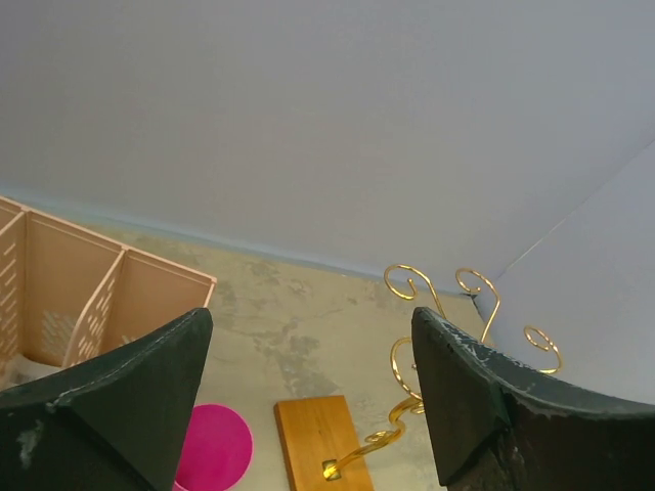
Q: Length of the straight line joining the rack at 397,417 and the point at 569,313?
A. 25 inches
B. 13 inches
A: A
Q: quick q: the point at 253,182 farther from cam than the rack at 397,417?
A. No
B. Yes
A: B
Q: Is the point at 271,356 or the point at 569,313 the nearer one?
A. the point at 271,356
B. the point at 569,313
A: A
Q: Check the photo: how much farther is the point at 546,209 than the point at 44,237?
A. 15 inches
B. 6 inches
C. 9 inches
D. 23 inches
A: D
Q: Tell me the distance from the camera to the point at 594,286.
A. 66 inches
B. 17 inches
C. 34 inches
D. 130 inches
A: C
